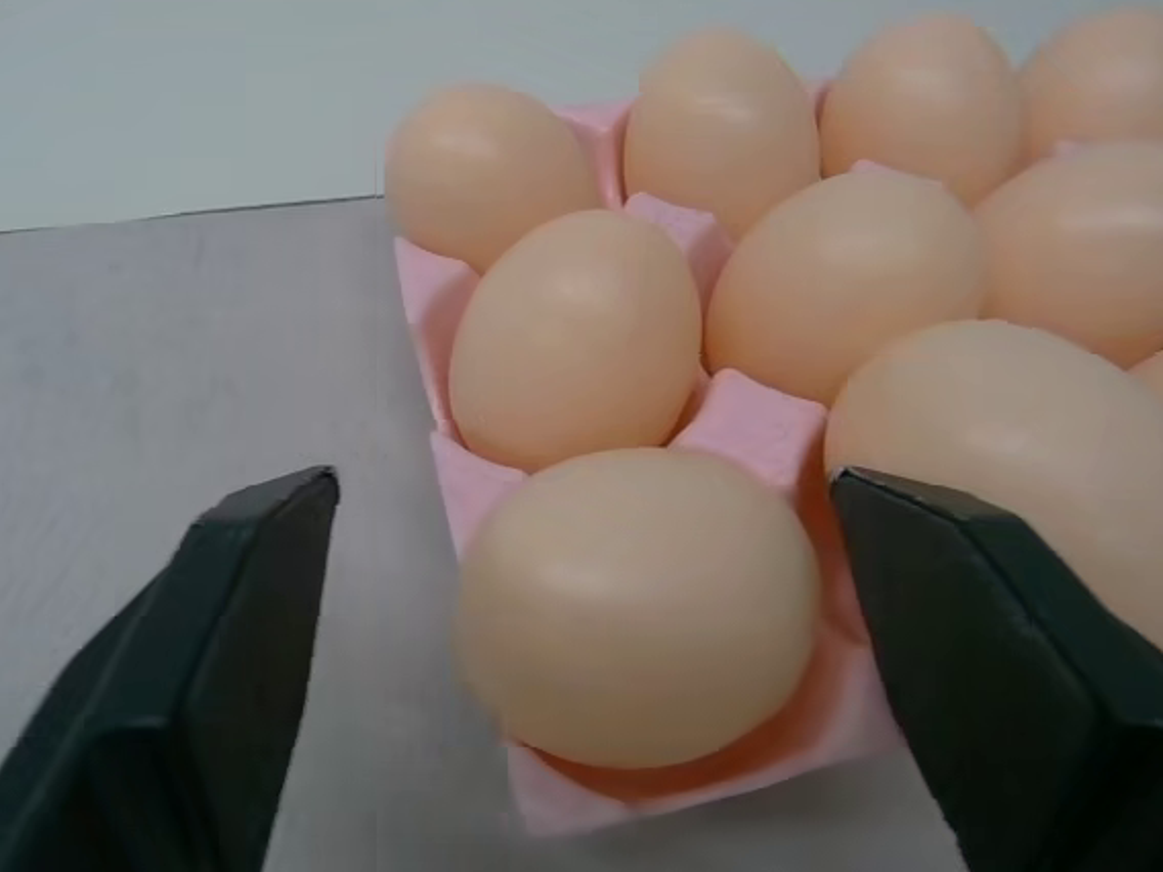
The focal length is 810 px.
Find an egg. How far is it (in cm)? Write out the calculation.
Position in the image: (482, 164)
Edge pixels: (394, 219), (563, 123)
Span in pixels = √((563 − 394)² + (219 − 123)²) = 194 px
True span ≈ 3.5 cm
Distance = focal length × true span ÷ span in pixels = 810 × 3.5 ÷ 194 = 14.6 cm
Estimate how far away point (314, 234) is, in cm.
18.4
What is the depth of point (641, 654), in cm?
8.4
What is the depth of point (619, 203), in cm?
15.7
